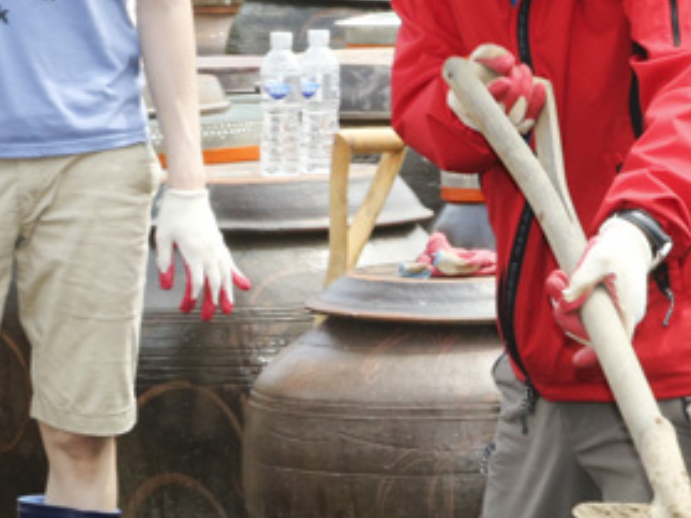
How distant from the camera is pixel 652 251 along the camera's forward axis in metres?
3.06

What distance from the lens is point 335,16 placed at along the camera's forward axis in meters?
9.45

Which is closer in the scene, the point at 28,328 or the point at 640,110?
the point at 640,110

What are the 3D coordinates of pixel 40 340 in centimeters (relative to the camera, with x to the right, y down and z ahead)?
(-59, 16, 474)

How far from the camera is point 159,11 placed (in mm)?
4704

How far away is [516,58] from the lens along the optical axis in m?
3.42

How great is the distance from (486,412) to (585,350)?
1.46 meters

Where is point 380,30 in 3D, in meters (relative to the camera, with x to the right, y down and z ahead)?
(0.12, -0.80, 8.55)

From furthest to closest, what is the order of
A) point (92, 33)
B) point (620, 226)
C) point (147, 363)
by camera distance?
point (147, 363) → point (92, 33) → point (620, 226)

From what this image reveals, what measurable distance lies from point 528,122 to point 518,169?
0.39 ft

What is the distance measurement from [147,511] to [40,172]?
1.30 meters

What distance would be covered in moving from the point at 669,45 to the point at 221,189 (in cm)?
262

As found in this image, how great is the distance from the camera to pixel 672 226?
10.1 feet

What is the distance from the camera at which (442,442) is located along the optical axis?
15.5ft

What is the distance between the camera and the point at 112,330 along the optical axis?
471 centimetres

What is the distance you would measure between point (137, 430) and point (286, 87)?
1.30m

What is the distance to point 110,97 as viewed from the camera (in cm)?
467

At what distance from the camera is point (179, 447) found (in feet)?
18.4

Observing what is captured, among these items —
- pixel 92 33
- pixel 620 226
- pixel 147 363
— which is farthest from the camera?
pixel 147 363

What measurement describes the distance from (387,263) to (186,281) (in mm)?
549

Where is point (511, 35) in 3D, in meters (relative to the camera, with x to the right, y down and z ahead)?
(0.24, -0.32, 3.45)

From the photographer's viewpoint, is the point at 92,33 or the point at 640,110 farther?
the point at 92,33

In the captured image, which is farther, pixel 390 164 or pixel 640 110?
pixel 390 164
